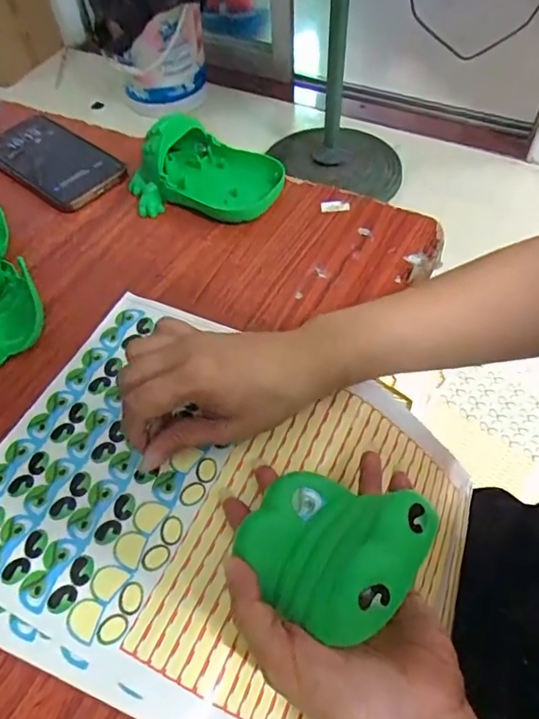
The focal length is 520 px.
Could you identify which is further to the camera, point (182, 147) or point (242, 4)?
point (242, 4)

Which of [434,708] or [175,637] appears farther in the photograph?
[175,637]

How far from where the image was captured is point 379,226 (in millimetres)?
443

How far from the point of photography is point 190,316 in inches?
15.48

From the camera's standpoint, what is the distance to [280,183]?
45.8 cm

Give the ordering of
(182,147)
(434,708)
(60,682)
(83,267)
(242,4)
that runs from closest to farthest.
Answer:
(434,708) < (60,682) < (83,267) < (182,147) < (242,4)

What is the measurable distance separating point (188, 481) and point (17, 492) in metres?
0.107

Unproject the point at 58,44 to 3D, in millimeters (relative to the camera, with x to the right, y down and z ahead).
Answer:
(-754, -1129, 1855)

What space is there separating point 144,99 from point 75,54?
378 mm

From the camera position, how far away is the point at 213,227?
1.488ft

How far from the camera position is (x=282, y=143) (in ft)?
4.116

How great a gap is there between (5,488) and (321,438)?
20.1cm

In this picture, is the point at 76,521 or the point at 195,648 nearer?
the point at 195,648

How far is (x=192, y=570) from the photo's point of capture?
28.5 cm

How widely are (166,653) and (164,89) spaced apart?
1.571 m

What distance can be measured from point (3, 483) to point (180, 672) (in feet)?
0.527

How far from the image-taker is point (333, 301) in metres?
0.402

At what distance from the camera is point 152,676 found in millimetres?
257

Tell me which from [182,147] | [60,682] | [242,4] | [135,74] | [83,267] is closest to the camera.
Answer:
[60,682]

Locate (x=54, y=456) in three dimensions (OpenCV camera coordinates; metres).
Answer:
(-0.139, 0.063, 0.335)

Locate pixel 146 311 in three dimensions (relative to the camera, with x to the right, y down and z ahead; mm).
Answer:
(-95, -37, 400)

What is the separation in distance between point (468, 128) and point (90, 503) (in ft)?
5.129

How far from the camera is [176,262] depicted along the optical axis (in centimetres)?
42.6
